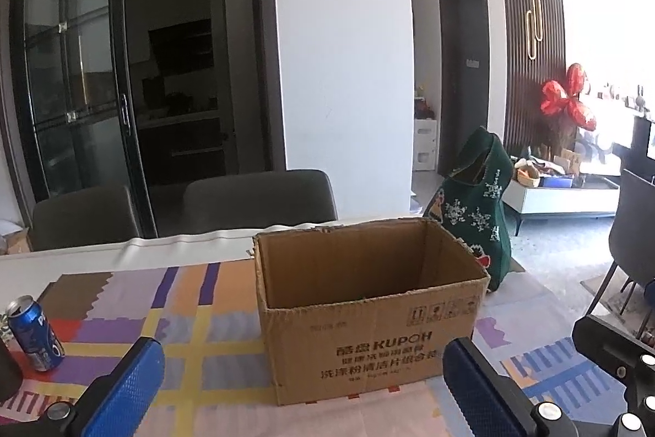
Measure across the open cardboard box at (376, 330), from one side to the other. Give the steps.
Real size: about 20.4 cm
Edge pixels: (365, 222), (383, 389)
Size in the image = sqrt((383 - 365)^2 + (389 - 222)^2) = 168 px
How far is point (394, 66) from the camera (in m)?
1.311
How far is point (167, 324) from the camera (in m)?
0.492
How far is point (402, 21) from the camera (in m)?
1.208
